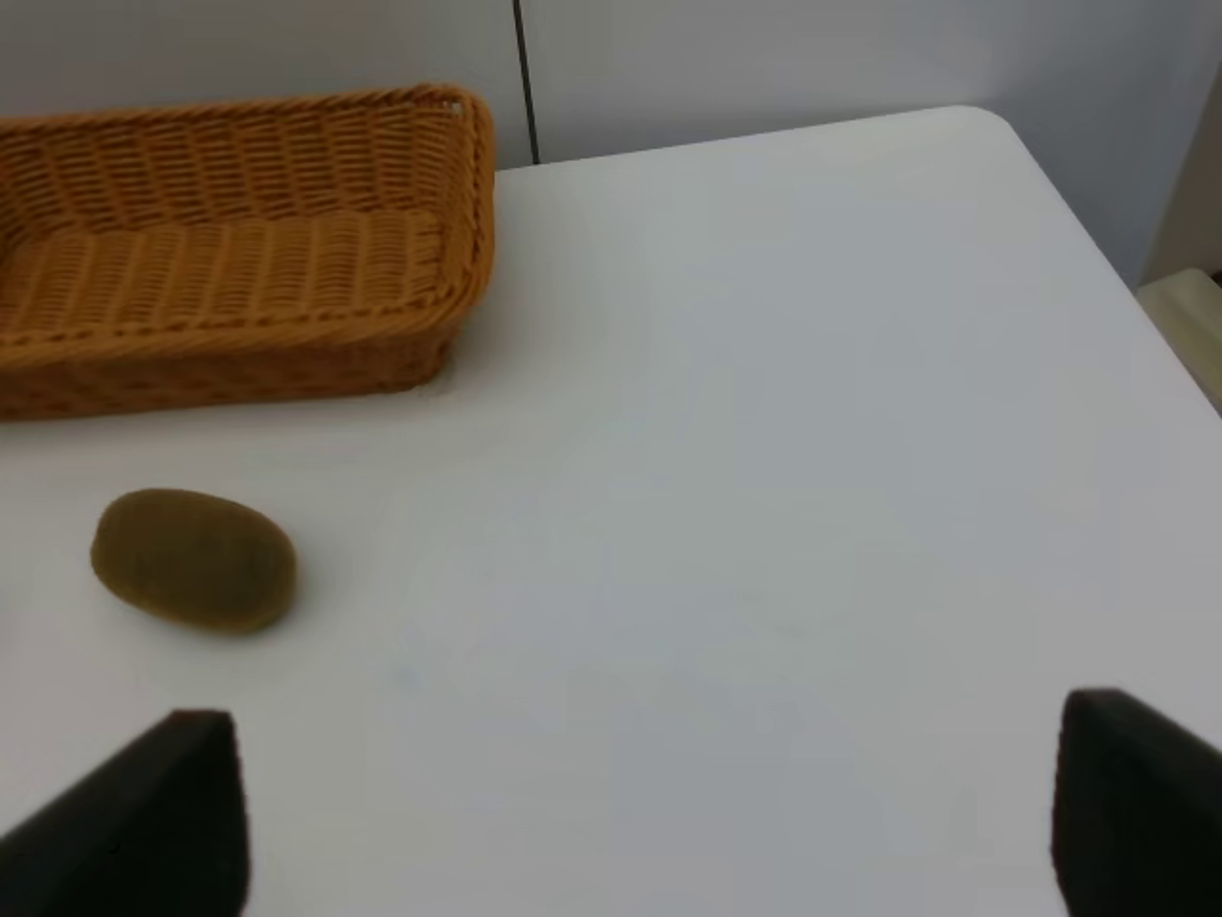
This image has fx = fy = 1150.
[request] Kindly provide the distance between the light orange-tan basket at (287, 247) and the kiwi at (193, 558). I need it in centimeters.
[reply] 25 cm
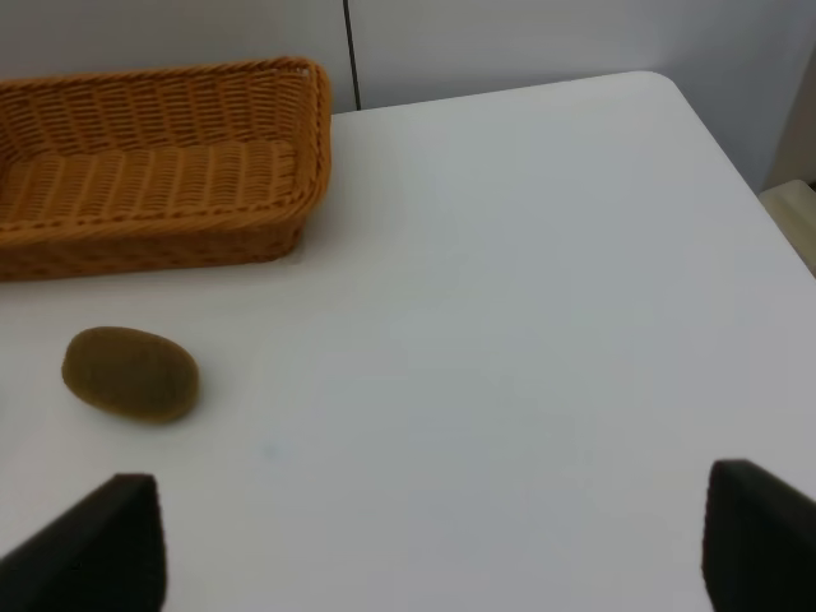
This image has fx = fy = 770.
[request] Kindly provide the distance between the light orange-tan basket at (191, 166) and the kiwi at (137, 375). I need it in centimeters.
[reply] 25 cm
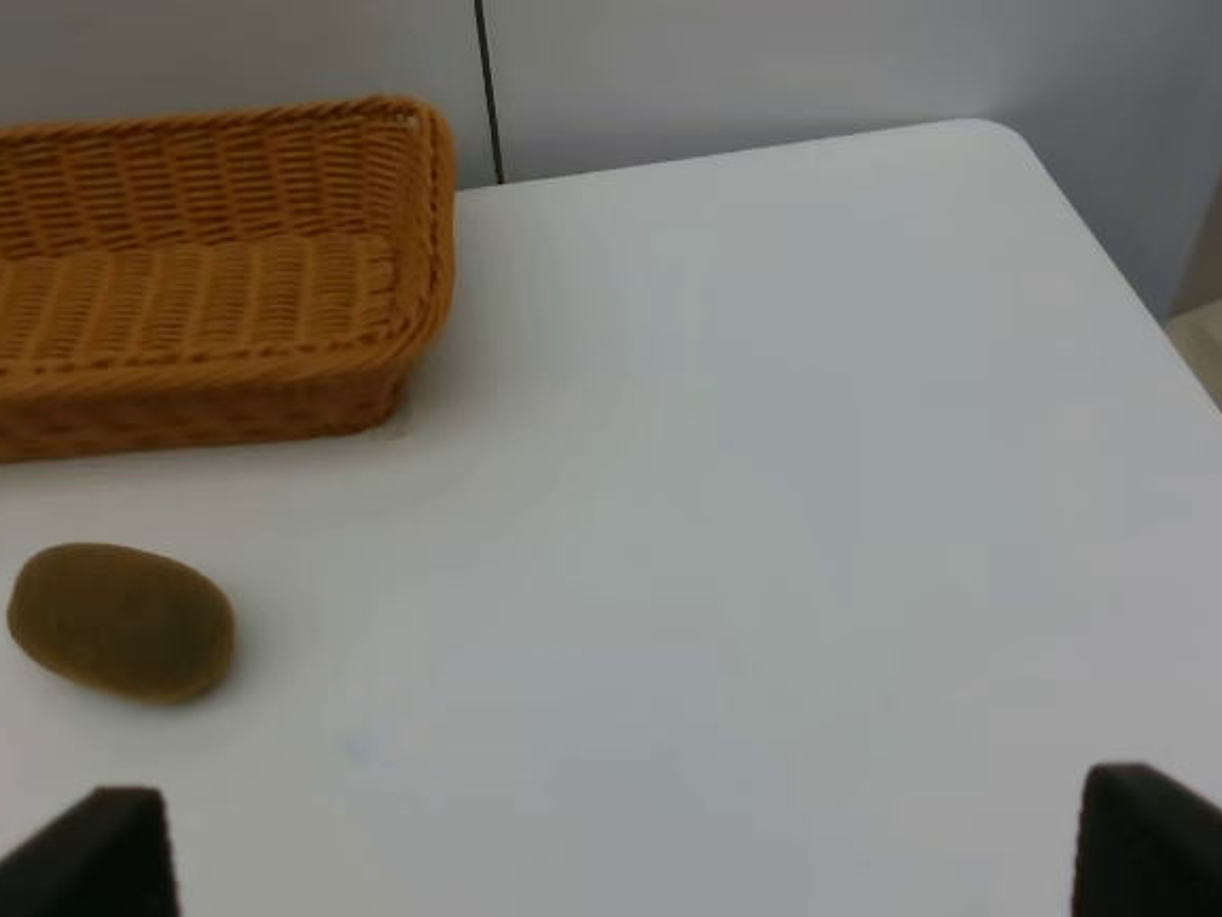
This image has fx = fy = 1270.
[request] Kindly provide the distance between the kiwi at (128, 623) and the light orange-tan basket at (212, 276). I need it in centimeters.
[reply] 25 cm
